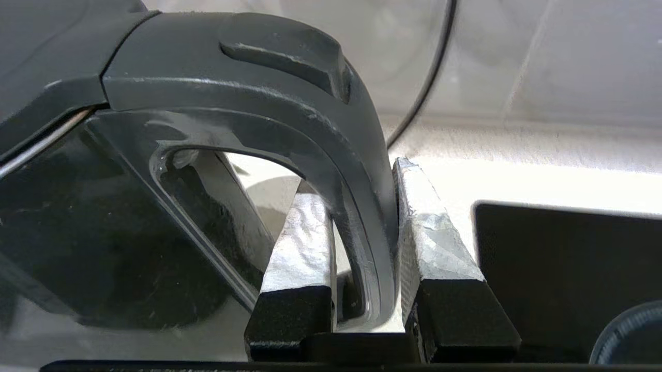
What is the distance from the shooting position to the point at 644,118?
29.3 centimetres

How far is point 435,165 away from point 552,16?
15.7cm

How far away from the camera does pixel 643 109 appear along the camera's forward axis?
0.938ft

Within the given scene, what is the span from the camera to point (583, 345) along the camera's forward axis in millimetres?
247

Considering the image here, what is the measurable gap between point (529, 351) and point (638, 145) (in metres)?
0.229

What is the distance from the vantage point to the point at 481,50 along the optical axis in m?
0.267

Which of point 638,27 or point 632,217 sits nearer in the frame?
point 638,27

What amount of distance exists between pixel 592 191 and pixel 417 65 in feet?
0.708

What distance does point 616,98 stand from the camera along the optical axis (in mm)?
282

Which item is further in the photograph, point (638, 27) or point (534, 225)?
point (534, 225)

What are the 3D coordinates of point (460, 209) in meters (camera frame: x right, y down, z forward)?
(0.126, 0.019, 0.329)

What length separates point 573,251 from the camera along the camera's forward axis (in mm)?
293

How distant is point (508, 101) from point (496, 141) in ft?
0.155

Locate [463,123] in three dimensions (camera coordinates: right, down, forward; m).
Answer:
(0.126, -0.064, 0.323)

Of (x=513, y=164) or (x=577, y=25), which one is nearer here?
(x=577, y=25)

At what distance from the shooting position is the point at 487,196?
336 millimetres

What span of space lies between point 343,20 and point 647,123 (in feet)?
0.927

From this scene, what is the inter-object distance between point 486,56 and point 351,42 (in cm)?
11.0

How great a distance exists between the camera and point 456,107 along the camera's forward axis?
31.0 centimetres

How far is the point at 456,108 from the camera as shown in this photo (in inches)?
12.27

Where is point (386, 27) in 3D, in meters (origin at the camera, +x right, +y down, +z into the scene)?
(0.043, -0.128, 0.264)
